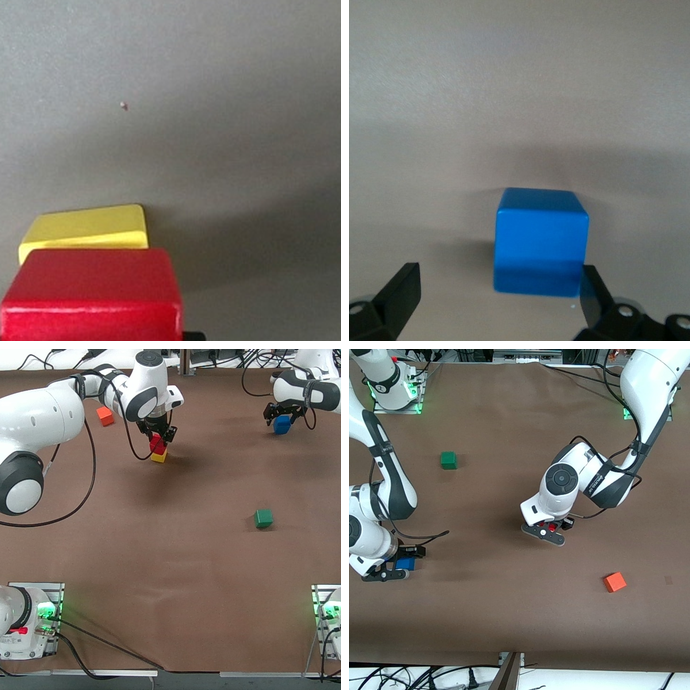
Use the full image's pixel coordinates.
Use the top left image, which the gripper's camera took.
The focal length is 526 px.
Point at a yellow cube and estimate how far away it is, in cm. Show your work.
Location: (86, 225)
Endpoints: (22, 240), (145, 224)
Size in pixels = sqrt((145 - 22)**2 + (240 - 224)**2) = 124 px
Physical size ~ 5.0 cm
Distance = focal length * physical size / size in pixels = 526 * 5.0 / 124 = 21.2 cm
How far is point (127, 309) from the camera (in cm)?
14.9
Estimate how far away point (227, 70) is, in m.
0.237
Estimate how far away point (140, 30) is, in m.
0.234
